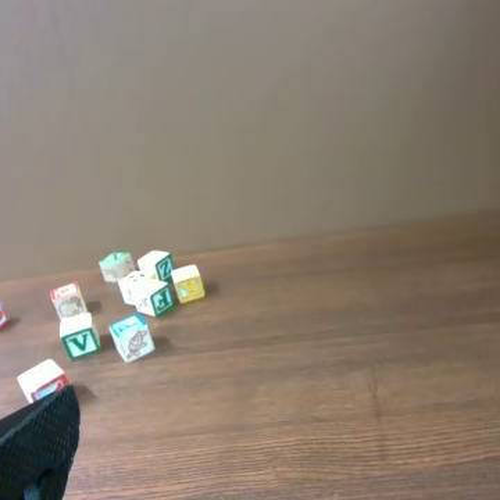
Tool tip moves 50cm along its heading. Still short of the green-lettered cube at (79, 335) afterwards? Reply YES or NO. NO
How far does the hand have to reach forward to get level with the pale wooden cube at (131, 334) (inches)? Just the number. 10.8
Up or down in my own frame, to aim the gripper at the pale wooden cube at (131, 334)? down
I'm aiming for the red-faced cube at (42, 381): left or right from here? left
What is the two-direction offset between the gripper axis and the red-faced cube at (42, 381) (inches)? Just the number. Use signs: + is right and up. -8.2, -7.1
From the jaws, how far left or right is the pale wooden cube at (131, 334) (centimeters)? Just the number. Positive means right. -15.4
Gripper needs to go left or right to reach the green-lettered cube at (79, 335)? left
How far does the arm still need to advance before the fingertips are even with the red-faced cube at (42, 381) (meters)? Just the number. 0.214
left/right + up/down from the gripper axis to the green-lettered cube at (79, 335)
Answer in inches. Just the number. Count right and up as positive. -8.3, -7.3
